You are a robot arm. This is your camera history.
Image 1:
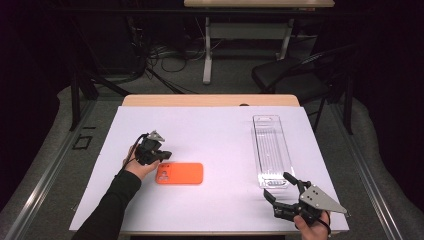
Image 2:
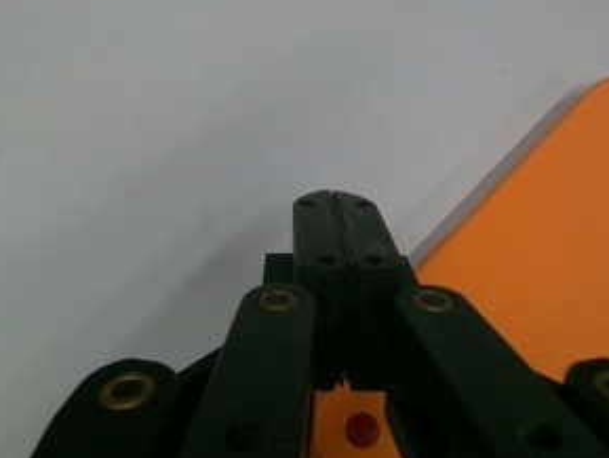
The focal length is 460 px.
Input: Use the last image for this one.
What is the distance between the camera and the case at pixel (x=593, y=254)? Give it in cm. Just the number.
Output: 13
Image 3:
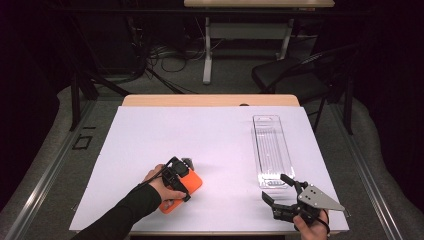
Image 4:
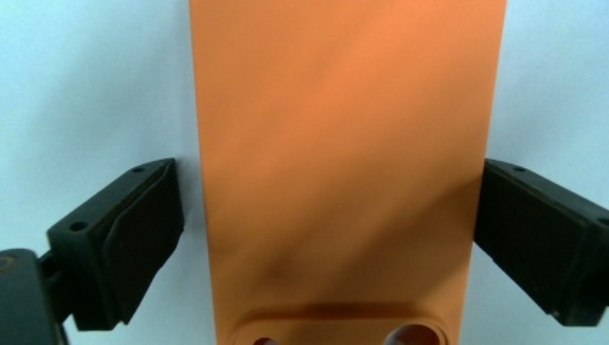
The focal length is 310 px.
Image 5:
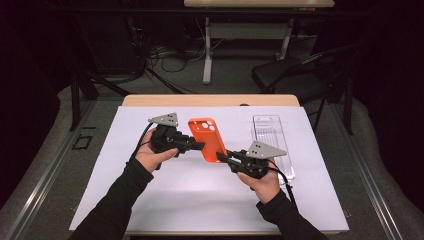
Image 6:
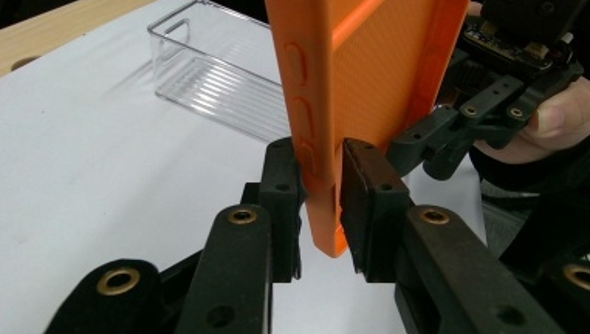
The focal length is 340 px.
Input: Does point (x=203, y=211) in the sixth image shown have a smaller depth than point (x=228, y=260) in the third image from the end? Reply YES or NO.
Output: NO.
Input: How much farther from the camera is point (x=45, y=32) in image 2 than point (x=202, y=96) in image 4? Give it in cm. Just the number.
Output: 8
